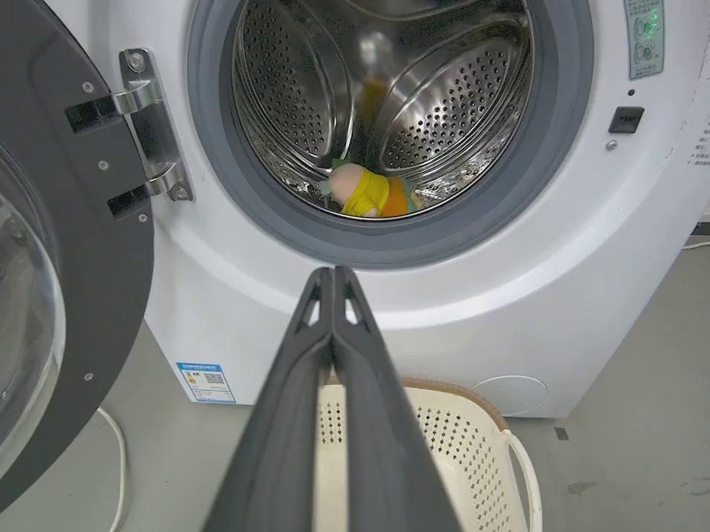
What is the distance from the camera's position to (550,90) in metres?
0.300

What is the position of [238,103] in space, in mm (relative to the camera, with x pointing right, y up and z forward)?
(-116, 161, 347)

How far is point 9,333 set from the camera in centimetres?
26.3

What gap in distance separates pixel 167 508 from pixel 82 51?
0.582 metres

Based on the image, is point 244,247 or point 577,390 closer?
point 244,247

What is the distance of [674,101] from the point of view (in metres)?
0.284

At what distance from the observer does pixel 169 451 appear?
0.573 meters

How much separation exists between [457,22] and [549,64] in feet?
1.237

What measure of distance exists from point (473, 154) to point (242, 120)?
0.466 meters

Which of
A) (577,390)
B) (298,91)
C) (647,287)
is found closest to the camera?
(647,287)

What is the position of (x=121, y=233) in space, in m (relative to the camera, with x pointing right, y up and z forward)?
(-0.206, 0.029, 0.305)

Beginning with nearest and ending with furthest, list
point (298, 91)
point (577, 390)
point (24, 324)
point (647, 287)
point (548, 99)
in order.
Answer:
point (24, 324) < point (548, 99) < point (647, 287) < point (577, 390) < point (298, 91)

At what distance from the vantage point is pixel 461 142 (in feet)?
2.285

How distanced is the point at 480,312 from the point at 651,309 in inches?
23.17

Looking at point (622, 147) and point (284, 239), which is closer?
point (622, 147)

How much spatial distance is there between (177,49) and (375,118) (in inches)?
17.81

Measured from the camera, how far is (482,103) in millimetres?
661

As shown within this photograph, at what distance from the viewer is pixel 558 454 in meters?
0.562

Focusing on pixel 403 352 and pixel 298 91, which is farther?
pixel 298 91

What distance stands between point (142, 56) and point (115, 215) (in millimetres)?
136

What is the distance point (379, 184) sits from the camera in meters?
0.589

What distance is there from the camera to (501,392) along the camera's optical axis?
0.532 meters

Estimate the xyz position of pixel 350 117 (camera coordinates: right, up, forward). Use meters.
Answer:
(-0.012, 0.284, 0.680)
